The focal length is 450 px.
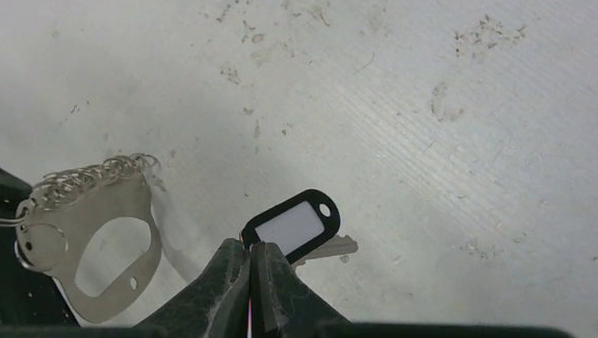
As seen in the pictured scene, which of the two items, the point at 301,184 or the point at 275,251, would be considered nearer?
the point at 275,251

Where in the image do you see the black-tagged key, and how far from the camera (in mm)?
(291,225), 165 mm

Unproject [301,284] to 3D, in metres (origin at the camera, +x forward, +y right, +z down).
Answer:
(0.099, 0.000, 0.026)

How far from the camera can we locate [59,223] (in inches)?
8.31

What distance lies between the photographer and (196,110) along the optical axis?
34.0 cm

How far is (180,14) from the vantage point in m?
0.362

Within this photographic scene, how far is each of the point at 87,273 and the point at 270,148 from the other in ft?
0.595

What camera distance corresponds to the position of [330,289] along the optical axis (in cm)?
28.2

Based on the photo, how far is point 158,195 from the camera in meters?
0.337

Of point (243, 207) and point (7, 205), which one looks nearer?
point (7, 205)

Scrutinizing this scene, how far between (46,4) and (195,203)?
26.5 cm

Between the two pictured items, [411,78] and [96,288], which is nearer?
[411,78]

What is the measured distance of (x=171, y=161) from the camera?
13.35 inches

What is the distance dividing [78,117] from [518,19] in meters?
0.337

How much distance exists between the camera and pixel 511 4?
28.2 cm

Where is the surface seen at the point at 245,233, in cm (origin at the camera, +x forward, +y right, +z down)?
(15.7, -1.9, 2.3)

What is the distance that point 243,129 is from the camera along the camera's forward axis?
12.75 inches

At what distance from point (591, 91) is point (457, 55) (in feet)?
0.239
